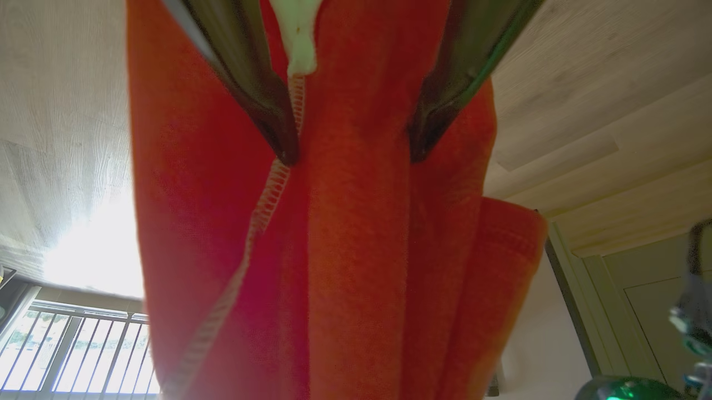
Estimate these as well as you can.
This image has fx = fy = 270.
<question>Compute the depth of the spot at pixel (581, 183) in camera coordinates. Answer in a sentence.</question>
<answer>The distance between the lens and the spot at pixel (581, 183) is 1.069 m.</answer>
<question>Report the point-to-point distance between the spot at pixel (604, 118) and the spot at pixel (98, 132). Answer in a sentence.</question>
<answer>The distance of the spot at pixel (604, 118) from the spot at pixel (98, 132) is about 1.522 m.</answer>
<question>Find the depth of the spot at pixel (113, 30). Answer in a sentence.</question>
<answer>The distance from the camera to the spot at pixel (113, 30) is 0.563 m.</answer>
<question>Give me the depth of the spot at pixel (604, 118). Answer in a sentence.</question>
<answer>The spot at pixel (604, 118) appears at a camera distance of 0.781 m.</answer>
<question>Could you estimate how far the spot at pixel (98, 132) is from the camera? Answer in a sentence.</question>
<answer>The spot at pixel (98, 132) lies at roughly 0.823 m from the camera.</answer>
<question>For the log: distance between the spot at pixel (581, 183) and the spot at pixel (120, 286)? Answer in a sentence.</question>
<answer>Measured point to point, the spot at pixel (581, 183) and the spot at pixel (120, 286) are 3.462 m apart.</answer>
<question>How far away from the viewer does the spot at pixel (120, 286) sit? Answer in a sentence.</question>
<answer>In camera coordinates, the spot at pixel (120, 286) has a depth of 2.456 m.</answer>
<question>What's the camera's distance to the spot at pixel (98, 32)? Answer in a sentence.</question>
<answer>Seen from the camera, the spot at pixel (98, 32) lies at a depth of 0.567 m.</answer>
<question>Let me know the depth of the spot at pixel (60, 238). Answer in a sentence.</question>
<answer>Seen from the camera, the spot at pixel (60, 238) lies at a depth of 1.505 m.</answer>
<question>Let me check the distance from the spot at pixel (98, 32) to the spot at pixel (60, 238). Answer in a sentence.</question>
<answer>The 3D distance between the spot at pixel (98, 32) and the spot at pixel (60, 238) comes to 1.583 m.</answer>
